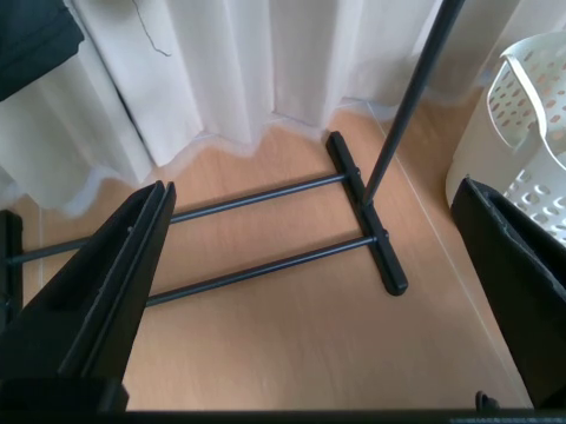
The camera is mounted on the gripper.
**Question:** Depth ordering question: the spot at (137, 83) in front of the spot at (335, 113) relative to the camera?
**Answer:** Yes

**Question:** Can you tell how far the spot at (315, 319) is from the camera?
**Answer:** About 78.7cm

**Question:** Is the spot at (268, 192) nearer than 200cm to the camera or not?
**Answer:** Yes

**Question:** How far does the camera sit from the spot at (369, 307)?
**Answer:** About 79.8cm

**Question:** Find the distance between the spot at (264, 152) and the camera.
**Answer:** About 100.6cm

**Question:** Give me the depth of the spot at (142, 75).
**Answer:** About 72.4cm

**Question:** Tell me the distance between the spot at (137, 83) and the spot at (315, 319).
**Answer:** About 58.0cm

